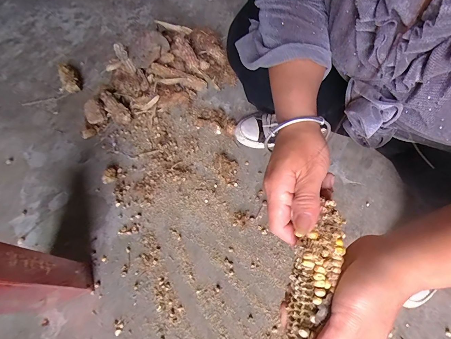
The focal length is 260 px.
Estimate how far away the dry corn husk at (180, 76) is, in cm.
66.4
